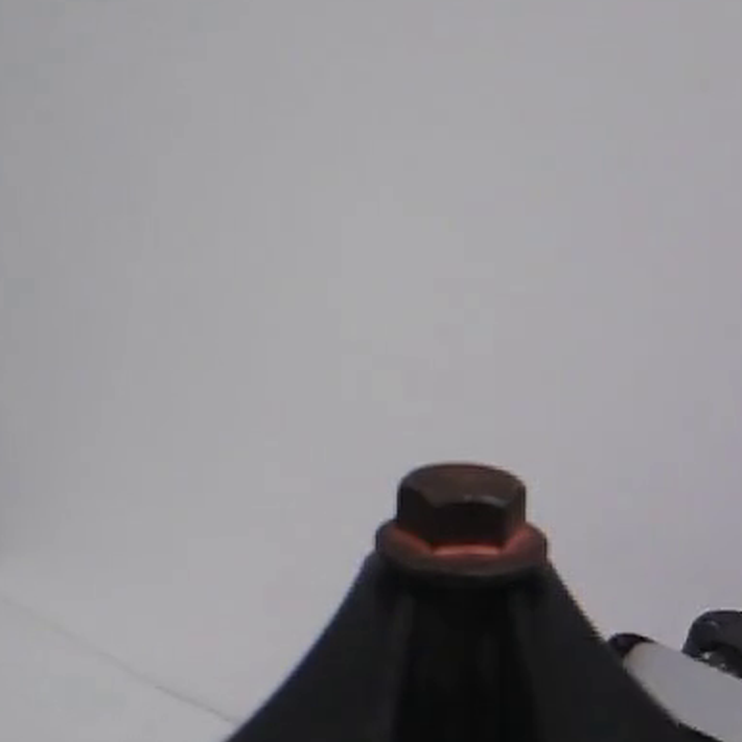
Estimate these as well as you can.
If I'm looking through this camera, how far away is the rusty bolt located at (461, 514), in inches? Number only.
4.1
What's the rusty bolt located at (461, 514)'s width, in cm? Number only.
1.5
